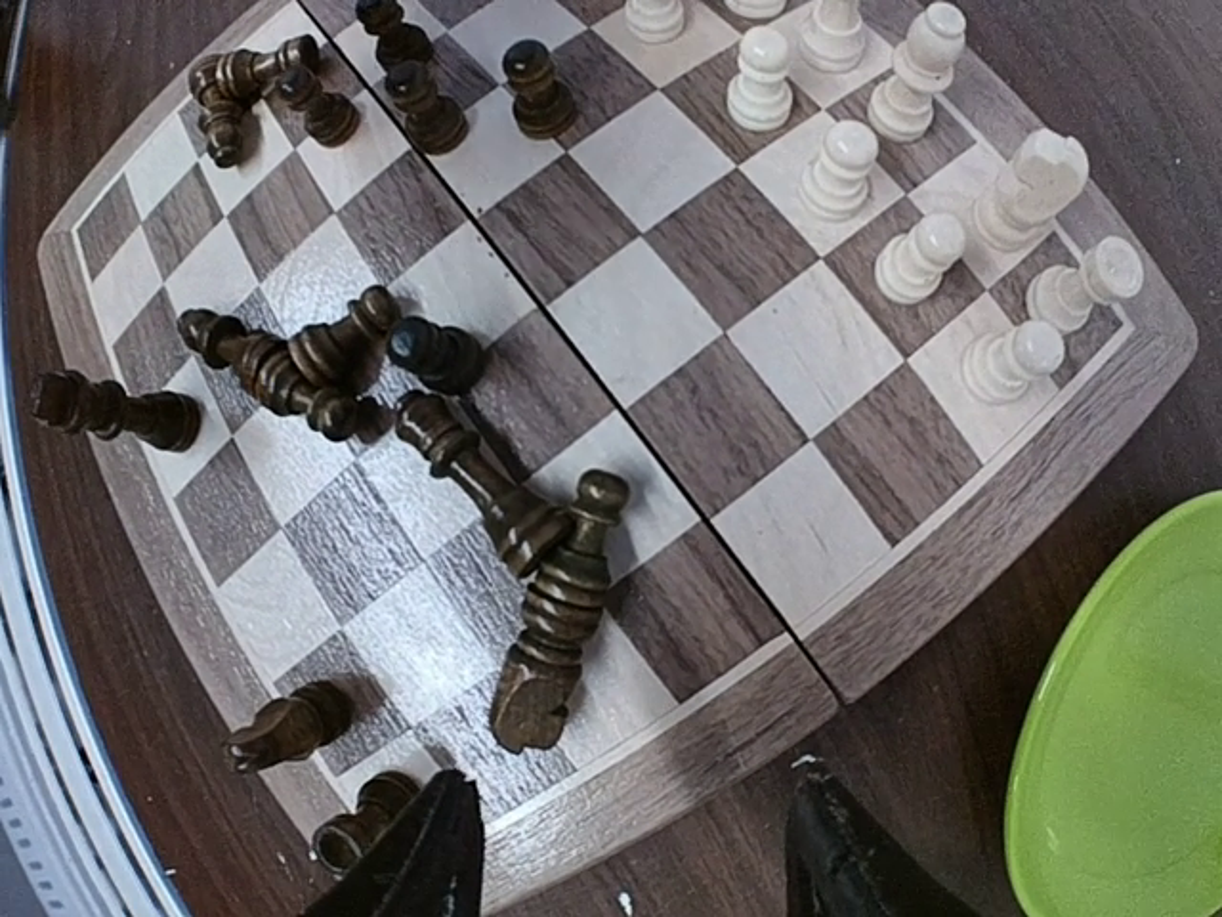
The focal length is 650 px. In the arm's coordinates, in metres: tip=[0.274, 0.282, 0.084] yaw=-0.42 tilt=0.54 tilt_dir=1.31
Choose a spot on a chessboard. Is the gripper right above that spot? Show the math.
Chessboard: at (694, 339)
Spot straight below the gripper: (650, 720)
Gap right in the image ~ 0.012 m
Gap up in the image ~ 0.085 m
Image right, in the arm's axes = (cos(yaw), sin(yaw)) = (cos(-0.42), sin(-0.42)) = (0.913, -0.408)
Image up, in the arm's axes = (-sin(yaw), cos(yaw)) = (0.408, 0.913)
Move = gap right * image right + gap up * image up = 0.012 * (0.913, -0.408) + 0.085 * (0.408, 0.913) = (0.046, 0.073) m
New position = tip + move = (0.274, 0.282) + (0.046, 0.073) = (0.320, 0.355) m
Length of the move = sqrt(0.046**2 + 0.073**2) = 0.086 m
Lined up (within 0.02 m)? 0.086 >= 0.02, so no
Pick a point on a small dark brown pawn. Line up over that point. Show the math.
Small dark brown pawn: at (434, 123)
Spot straight below the gripper: (650, 720)
Gap right in the image ~ -0.049 m
Gap up in the image ~ 0.144 m
Image right, in the arm's axes = (cos(yaw), sin(yaw)) = (cos(-0.42), sin(-0.42)) = (0.913, -0.408)
Image up, in the arm's axes = (-sin(yaw), cos(yaw)) = (0.408, 0.913)
Move = gap right * image right + gap up * image up = -0.049 * (0.913, -0.408) + 0.144 * (0.408, 0.913) = (0.014, 0.151) m
New position = tip + move = (0.274, 0.282) + (0.014, 0.151) = (0.288, 0.433) m
Length of the move = sqrt(0.014**2 + 0.151**2) = 0.152 m
Lined up before the move (within 0.02 m)? 0.152 >= 0.02, so no
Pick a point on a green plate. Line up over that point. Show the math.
Green plate: at (1114, 807)
Spot straight below the gripper: (650, 720)
Gap right in the image ~ 0.141 m
Gap up in the image ~ -0.050 m
Image right, in the arm's axes = (cos(yaw), sin(yaw)) = (cos(-0.42), sin(-0.42)) = (0.913, -0.408)
Image up, in the arm's axes = (-sin(yaw), cos(yaw)) = (0.408, 0.913)
Move = gap right * image right + gap up * image up = 0.141 * (0.913, -0.408) + (-0.050) * (0.408, 0.913) = (0.108, -0.103) m
New position = tip + move = (0.274, 0.282) + (0.108, -0.103) = (0.382, 0.179) m
Length of the move = sqrt(0.108**2 + (-0.103)**2) = 0.149 m
Lined up before the move (within 0.02 m)? 0.149 >= 0.02, so no
